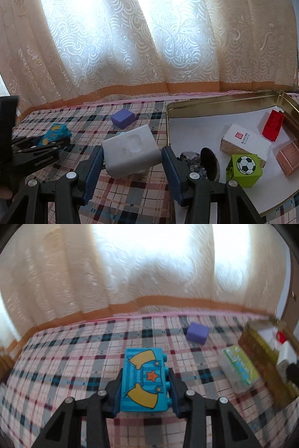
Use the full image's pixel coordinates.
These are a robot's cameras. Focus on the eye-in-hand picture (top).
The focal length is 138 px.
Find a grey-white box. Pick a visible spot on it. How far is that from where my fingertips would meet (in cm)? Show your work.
Where the fingertips would meet: at (132, 151), depth: about 12.9 cm
Grey-white box: at (131, 152), depth: about 11.0 cm
Ahead = object depth - fingertip depth = 11.0 - 12.9 = -1.9 cm
Right of the fingertips: about -0.1 cm
Down from the fingertips: about -0.4 cm
Total distance = sqrt(ahead^2 + right^2 + down^2) = sqrt((-1.9)^2 + (-0.1)^2 + (-0.4)^2) = 1.9 cm
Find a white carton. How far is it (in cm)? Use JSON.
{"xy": [244, 141], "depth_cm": 13.5}
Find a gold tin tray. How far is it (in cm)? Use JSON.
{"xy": [219, 99], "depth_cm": 20.8}
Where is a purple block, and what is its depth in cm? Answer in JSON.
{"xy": [122, 118], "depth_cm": 28.0}
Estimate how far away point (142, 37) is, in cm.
27.0
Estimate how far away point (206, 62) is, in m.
0.270
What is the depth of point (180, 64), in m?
0.294
